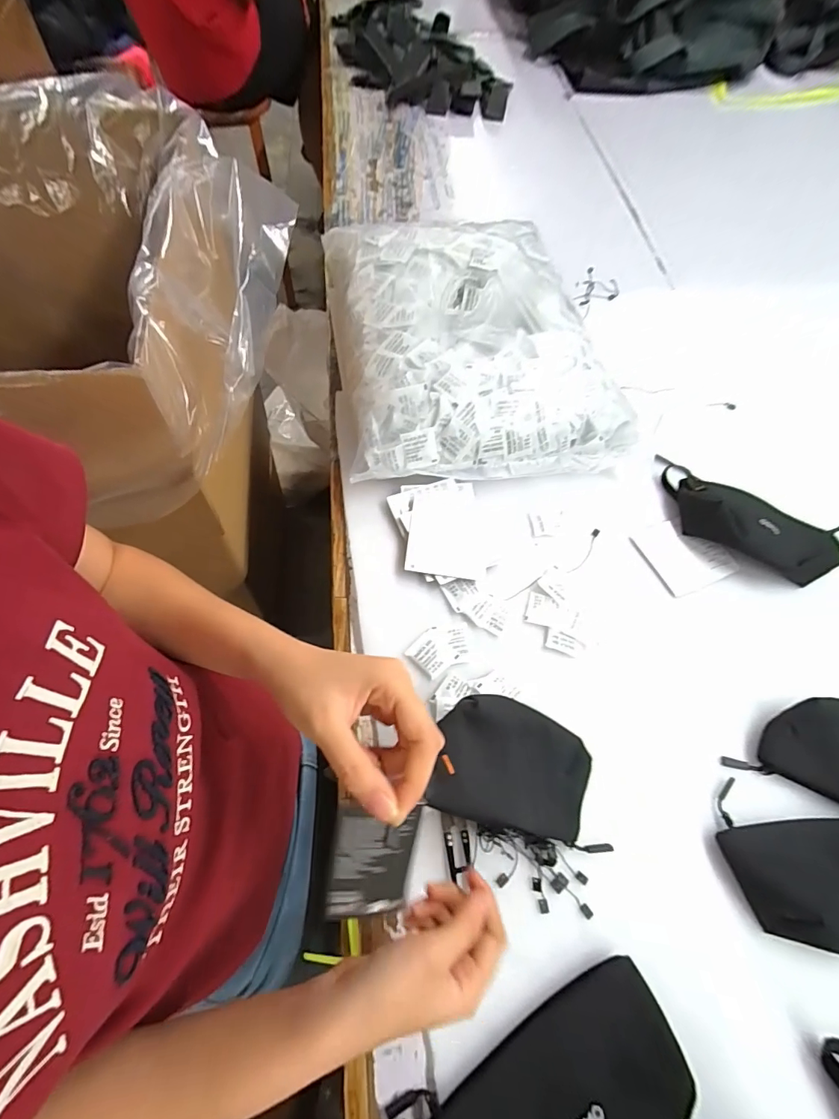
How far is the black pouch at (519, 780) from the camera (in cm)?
35.8
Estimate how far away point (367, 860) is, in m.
0.262
